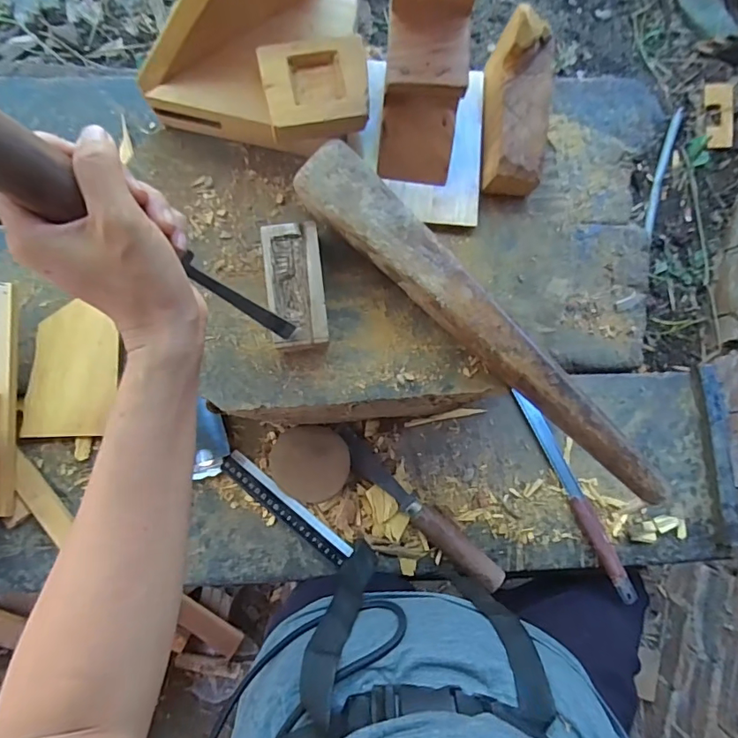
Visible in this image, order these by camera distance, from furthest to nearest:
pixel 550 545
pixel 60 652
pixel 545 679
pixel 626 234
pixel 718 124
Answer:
pixel 718 124, pixel 626 234, pixel 550 545, pixel 545 679, pixel 60 652

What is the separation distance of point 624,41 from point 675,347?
0.848 meters

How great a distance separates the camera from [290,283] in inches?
16.50

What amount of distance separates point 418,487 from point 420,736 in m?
0.358

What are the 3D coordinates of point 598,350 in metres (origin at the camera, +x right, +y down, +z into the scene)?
(0.308, -0.026, 0.670)

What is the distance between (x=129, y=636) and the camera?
0.251m

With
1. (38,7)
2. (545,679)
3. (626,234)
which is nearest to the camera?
(545,679)

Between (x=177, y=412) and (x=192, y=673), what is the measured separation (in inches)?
43.94

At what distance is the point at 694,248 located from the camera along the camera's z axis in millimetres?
1342

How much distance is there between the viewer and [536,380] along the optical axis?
16.49 inches

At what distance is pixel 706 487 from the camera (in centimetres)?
63.4

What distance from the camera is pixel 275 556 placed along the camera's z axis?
59.7cm

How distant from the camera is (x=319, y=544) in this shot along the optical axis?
23.49 inches

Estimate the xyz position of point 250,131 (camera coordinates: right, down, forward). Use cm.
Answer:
(-10.4, -20.8, 43.7)

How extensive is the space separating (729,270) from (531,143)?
1.177m

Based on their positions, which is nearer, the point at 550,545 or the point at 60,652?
the point at 60,652

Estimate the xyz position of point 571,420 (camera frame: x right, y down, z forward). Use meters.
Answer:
(0.173, 0.044, 0.424)

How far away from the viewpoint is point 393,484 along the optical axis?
60.6 cm

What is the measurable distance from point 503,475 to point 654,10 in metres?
1.479

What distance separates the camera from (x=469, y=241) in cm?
46.3

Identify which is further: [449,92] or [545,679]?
[449,92]

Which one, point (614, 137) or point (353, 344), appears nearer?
point (353, 344)

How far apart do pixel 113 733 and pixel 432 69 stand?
1.538ft
